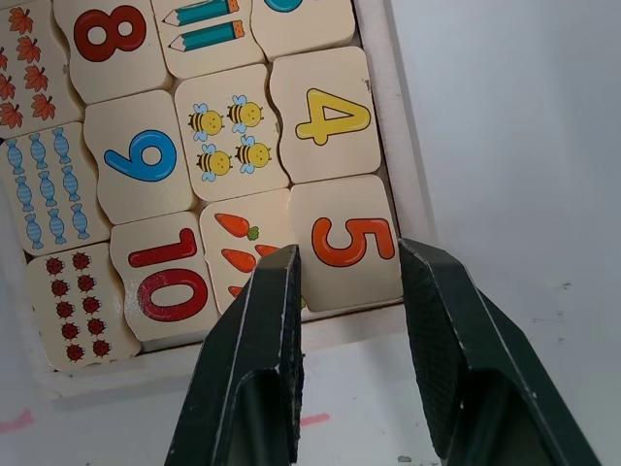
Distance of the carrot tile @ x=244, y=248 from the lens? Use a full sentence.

The camera sees the carrot tile @ x=244, y=248 at a depth of 11.0 cm.

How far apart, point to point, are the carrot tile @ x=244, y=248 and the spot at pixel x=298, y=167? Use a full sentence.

The straight-line distance between the carrot tile @ x=244, y=248 and the spot at pixel x=298, y=167 is 2.8 cm.

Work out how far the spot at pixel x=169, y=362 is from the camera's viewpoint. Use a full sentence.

The depth of the spot at pixel x=169, y=362 is 11.6 cm.

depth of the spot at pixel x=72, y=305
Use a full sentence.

As far as I can tell, the spot at pixel x=72, y=305 is 11.4 cm from the camera.

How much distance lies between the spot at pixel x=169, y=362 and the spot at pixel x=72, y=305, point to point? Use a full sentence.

The 3D distance between the spot at pixel x=169, y=362 and the spot at pixel x=72, y=305 comes to 3.4 cm.

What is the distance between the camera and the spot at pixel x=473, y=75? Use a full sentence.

Seen from the camera, the spot at pixel x=473, y=75 lies at a depth of 10.6 cm.

